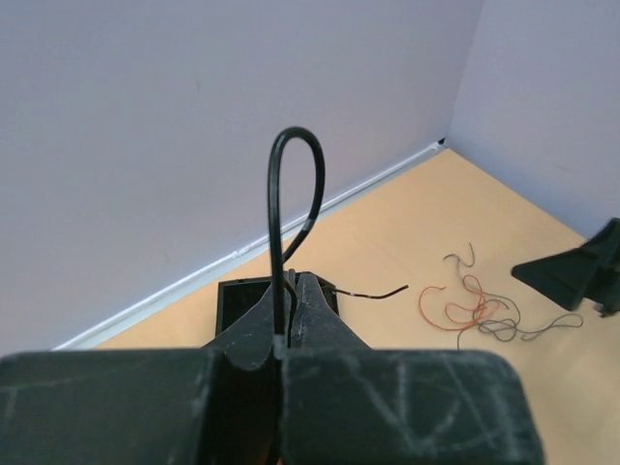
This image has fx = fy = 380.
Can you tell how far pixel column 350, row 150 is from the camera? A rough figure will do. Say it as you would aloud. seventy-two centimetres
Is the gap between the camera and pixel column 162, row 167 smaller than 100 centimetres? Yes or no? yes
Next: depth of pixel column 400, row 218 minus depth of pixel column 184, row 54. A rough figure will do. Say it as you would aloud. thirty-one centimetres
